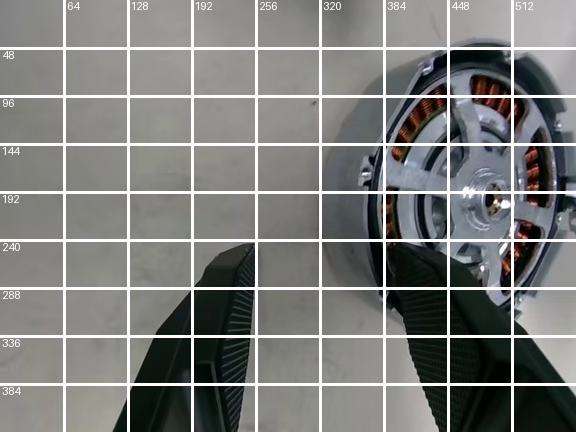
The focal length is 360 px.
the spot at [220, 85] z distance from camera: 98mm
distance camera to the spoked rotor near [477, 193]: 109mm
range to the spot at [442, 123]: 104mm
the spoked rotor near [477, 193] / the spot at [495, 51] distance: 42mm
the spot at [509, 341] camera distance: 60mm
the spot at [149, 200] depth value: 94mm
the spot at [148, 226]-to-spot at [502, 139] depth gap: 20mm
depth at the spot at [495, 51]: 104mm
